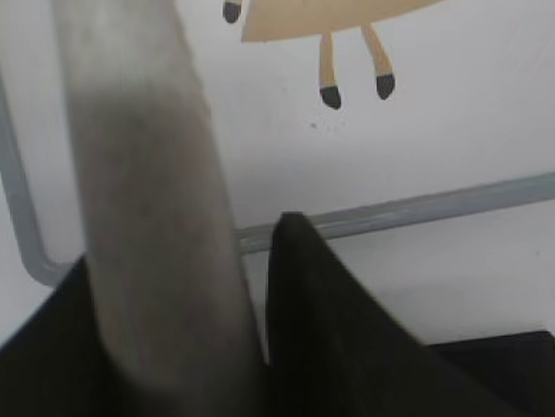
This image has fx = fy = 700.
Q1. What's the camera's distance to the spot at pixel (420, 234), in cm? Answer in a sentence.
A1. The spot at pixel (420, 234) is at a depth of 21.8 centimetres.

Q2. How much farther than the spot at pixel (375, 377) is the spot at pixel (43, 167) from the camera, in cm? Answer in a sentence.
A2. The spot at pixel (43, 167) is farther from the camera than the spot at pixel (375, 377) by 13.6 centimetres.

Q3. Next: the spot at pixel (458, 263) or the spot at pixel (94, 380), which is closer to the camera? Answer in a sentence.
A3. Looking at the spot at pixel (458, 263) and the spot at pixel (94, 380), what sits nearer the lens is the spot at pixel (94, 380).

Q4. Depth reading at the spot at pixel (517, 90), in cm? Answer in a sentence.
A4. The camera sees the spot at pixel (517, 90) at a depth of 20.2 centimetres.

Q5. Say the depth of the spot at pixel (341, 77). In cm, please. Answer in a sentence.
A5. In this image, the depth of the spot at pixel (341, 77) is roughly 20.3 centimetres.

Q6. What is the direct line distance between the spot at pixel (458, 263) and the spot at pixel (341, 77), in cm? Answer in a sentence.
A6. The direct distance between the spot at pixel (458, 263) and the spot at pixel (341, 77) works out to 6.6 centimetres.

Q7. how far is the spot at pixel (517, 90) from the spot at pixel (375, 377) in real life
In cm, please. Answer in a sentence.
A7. The distance from the spot at pixel (375, 377) to the spot at pixel (517, 90) is 14.6 centimetres.

